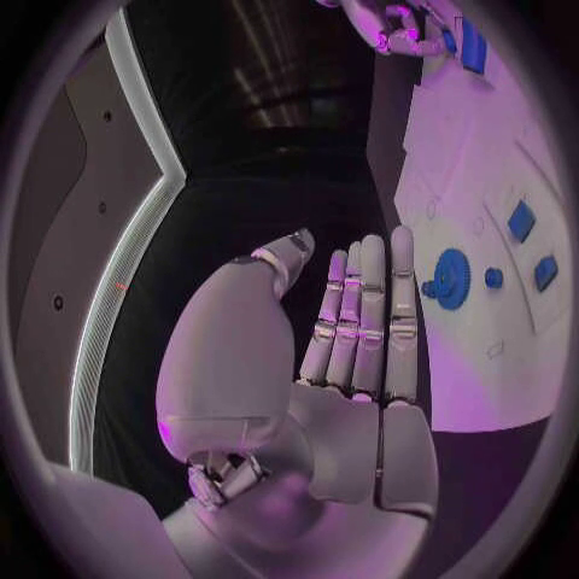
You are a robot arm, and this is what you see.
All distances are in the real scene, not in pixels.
From point (x=187, y=255) to point (x=422, y=217) it is 40.7 inches.
From the viewpoint of this photo, point (x=411, y=197) is 9.6 inches away.
Of point (x=171, y=259) and point (x=192, y=183), the camera is farther from point (x=192, y=183).
In terms of distance to the camera, between point (x=430, y=325) and point (x=187, y=255) the larger belongs to point (x=187, y=255).
Checking point (x=422, y=217) against point (x=148, y=226), the farther from the camera turns out to be point (x=148, y=226).
